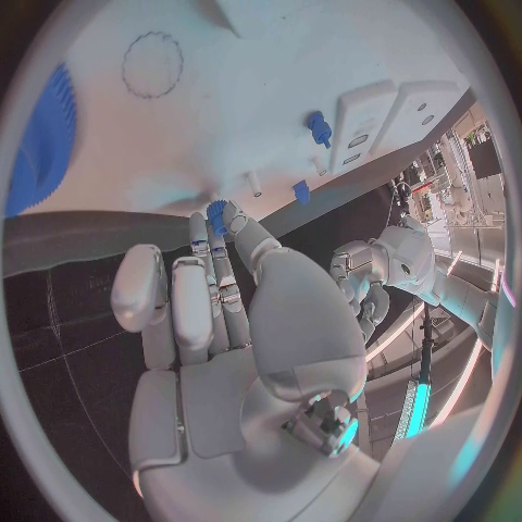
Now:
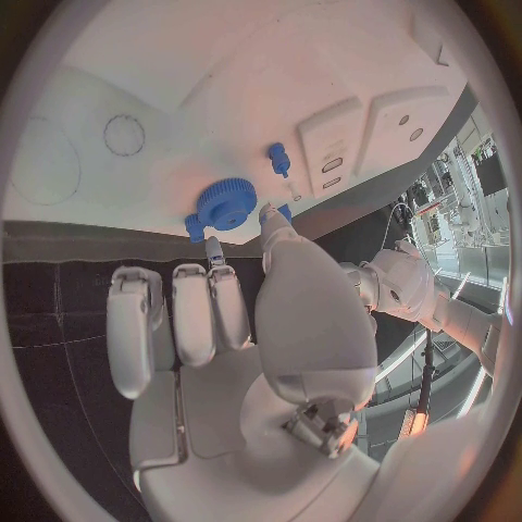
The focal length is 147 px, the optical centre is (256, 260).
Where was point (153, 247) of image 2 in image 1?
[158, 234]
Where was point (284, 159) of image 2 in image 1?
[326, 128]
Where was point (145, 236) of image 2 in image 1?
[150, 221]
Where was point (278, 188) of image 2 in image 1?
[303, 162]
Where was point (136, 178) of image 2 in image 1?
[154, 136]
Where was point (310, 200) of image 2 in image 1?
[328, 176]
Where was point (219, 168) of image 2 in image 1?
[256, 131]
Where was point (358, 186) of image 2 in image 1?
[368, 164]
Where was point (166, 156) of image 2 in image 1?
[202, 105]
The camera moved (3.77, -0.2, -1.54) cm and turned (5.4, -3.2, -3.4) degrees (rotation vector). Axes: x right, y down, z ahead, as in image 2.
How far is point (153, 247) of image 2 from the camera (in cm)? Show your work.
In image 1: (158, 234)
Lens distortion: too large to triangulate
Depth ≈ 18.2 cm
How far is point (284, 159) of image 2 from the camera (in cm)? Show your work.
In image 1: (326, 128)
Lens distortion: too large to triangulate
Depth ≈ 9.9 cm
